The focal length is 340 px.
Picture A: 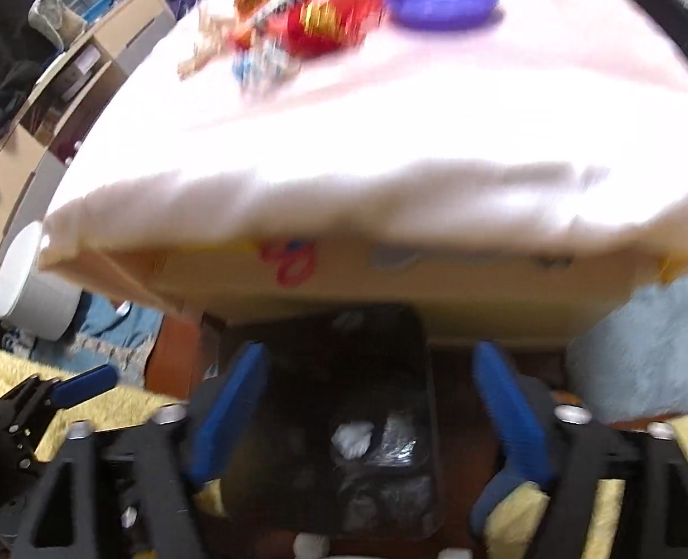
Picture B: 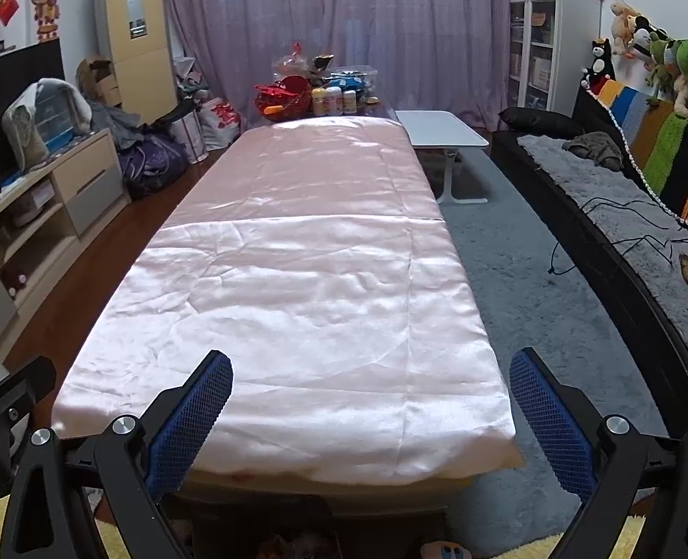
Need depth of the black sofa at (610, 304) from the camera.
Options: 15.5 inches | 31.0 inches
31.0 inches
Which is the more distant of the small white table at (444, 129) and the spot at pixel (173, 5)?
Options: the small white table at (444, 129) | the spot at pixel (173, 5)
the spot at pixel (173, 5)
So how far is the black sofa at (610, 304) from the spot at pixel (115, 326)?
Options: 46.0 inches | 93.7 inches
46.0 inches
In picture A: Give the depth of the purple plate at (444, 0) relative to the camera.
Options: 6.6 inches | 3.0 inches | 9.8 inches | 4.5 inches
6.6 inches
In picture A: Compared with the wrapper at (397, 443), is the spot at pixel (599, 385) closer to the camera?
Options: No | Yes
No
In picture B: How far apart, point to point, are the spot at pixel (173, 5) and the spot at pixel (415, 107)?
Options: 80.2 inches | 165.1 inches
80.2 inches
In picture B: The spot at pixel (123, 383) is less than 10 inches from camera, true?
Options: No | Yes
No
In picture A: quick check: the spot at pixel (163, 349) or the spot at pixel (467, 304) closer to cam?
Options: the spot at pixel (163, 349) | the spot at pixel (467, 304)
the spot at pixel (467, 304)
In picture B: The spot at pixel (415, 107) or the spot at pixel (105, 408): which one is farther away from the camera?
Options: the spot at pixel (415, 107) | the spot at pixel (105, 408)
the spot at pixel (415, 107)
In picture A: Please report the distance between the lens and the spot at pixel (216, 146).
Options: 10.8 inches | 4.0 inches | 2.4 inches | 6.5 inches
6.5 inches
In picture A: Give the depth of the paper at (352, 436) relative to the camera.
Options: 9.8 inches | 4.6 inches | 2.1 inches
9.8 inches
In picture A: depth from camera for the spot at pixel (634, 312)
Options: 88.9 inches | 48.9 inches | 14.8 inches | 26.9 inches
14.8 inches
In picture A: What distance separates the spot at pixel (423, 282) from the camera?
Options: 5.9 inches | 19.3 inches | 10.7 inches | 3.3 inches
10.7 inches
